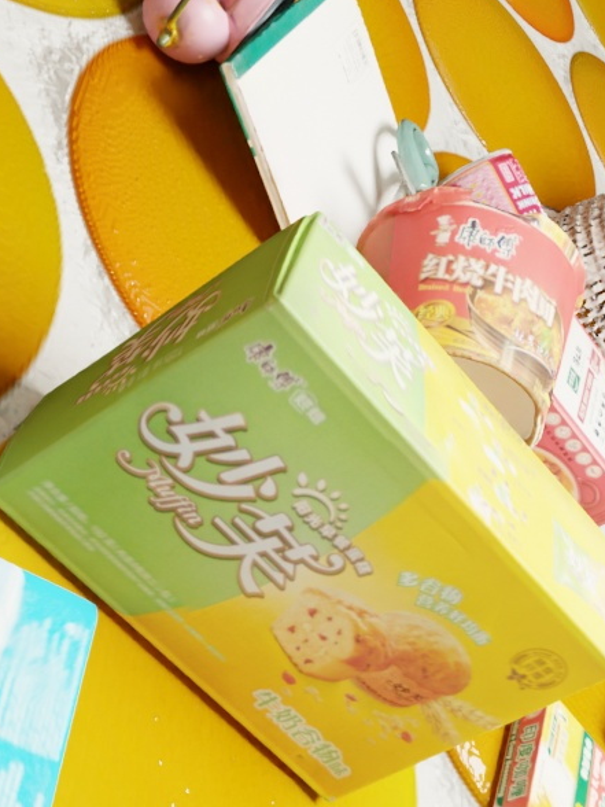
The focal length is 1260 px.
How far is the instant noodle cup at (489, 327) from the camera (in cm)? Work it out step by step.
Endpoints: (366, 226), (544, 426)
Real span ≈ 15.1 cm
Span in pixels = √((544 − 366)² + (426 − 226)²) = 268 px
Distance from the camera = focal length × real span / span in pixels = 1260 × 15.1 / 268 = 71.0 cm
